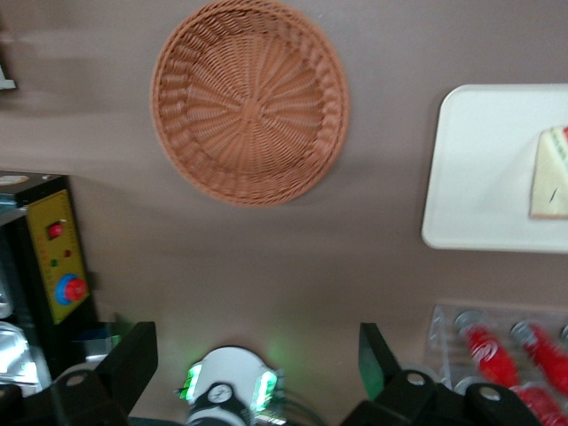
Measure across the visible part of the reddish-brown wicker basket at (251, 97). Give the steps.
Real span ≈ 28.7 cm
Opposite edges: (152, 102), (348, 102)
Apparent span = 348 - 152 = 196 px
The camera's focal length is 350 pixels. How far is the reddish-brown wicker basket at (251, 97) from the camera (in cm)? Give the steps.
Distance from the camera = focal length * real span / apparent span = 350 * 28.7 / 196 = 51.2 cm
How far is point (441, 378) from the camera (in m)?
0.712
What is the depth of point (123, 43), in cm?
53.1
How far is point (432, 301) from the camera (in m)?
0.649
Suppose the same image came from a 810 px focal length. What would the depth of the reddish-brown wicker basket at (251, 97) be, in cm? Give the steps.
Distance from the camera = focal length * real span / apparent span = 810 * 28.7 / 196 = 118.6 cm
